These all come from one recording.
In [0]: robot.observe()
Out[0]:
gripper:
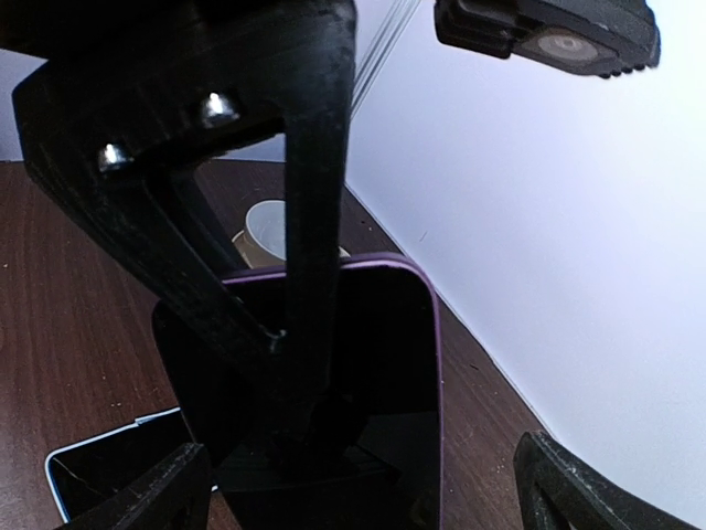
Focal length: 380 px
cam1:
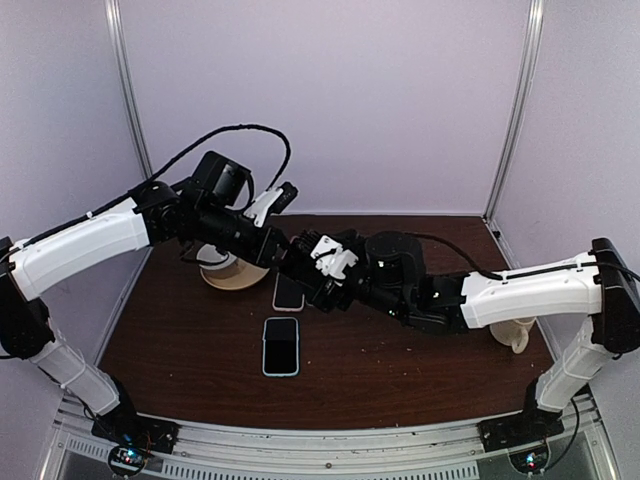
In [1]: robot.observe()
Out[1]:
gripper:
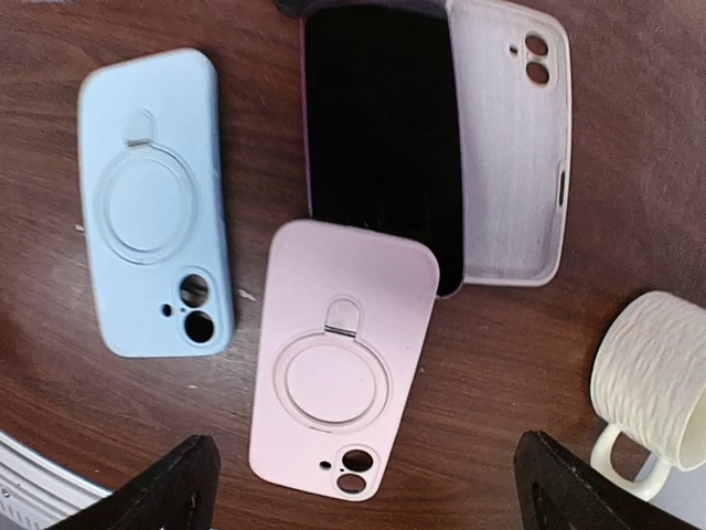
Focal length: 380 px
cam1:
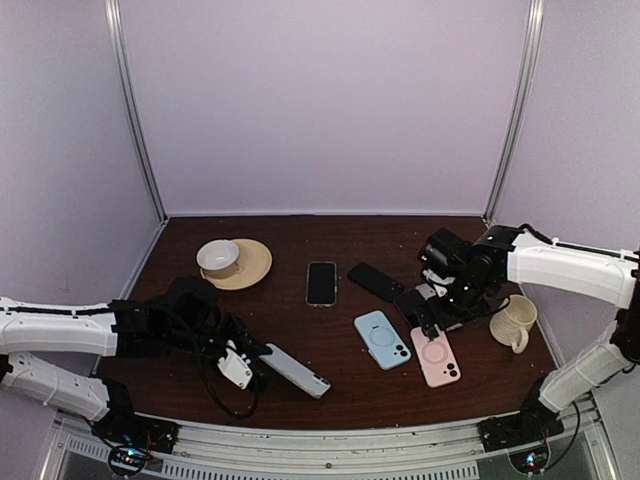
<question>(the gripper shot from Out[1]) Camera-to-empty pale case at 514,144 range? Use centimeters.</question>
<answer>17.6 cm.</answer>
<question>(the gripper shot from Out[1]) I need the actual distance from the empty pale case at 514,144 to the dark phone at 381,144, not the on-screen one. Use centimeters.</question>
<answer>7.3 cm.</answer>
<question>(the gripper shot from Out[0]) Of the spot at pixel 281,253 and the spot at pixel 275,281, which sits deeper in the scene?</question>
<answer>The spot at pixel 281,253.</answer>
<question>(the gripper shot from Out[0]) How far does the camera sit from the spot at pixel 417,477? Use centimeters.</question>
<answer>9.9 cm.</answer>
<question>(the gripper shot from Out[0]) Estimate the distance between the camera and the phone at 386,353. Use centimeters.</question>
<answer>8.6 cm.</answer>
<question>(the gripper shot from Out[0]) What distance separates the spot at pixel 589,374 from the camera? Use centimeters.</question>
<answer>48.0 cm.</answer>
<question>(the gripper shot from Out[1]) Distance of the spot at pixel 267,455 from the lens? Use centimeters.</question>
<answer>18.3 cm.</answer>
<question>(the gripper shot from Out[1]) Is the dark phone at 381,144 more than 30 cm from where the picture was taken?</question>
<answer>Nope.</answer>
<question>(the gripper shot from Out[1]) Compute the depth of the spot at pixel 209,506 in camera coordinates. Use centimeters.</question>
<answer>8.7 cm.</answer>
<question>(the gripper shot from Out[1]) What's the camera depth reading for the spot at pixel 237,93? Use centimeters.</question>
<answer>16.3 cm.</answer>
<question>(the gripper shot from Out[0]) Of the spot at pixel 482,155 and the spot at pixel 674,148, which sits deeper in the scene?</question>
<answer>The spot at pixel 482,155.</answer>
